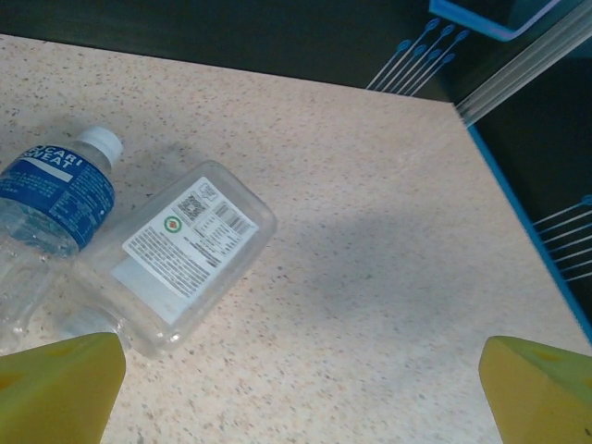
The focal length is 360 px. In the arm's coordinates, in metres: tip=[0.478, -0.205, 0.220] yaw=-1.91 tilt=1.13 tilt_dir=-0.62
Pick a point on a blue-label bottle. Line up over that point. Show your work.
Blue-label bottle: pixel (51, 199)
Going straight down, the gripper lands at: (150, 412)
Gap right in the picture ≈ -0.092 m
Gap up in the picture ≈ 0.101 m
Picture right, in the arm's axes = (cos(yaw), sin(yaw)) = (cos(-1.91), sin(-1.91)) = (-0.333, -0.943)
Picture up, in the arm's axes = (-sin(yaw), cos(yaw)) = (0.943, -0.333)
Move = gap right * picture right + gap up * picture up = -0.092 * (-0.333, -0.943) + 0.101 * (0.943, -0.333) = (0.126, 0.053) m
Goal = tip + move = (0.478, -0.205) + (0.126, 0.053) = (0.604, -0.152) m
Length of the move = sqrt(0.126^2 + 0.053^2) = 0.137 m
Lined up before the move (within 0.02 m)? 0.137 >= 0.02, so no
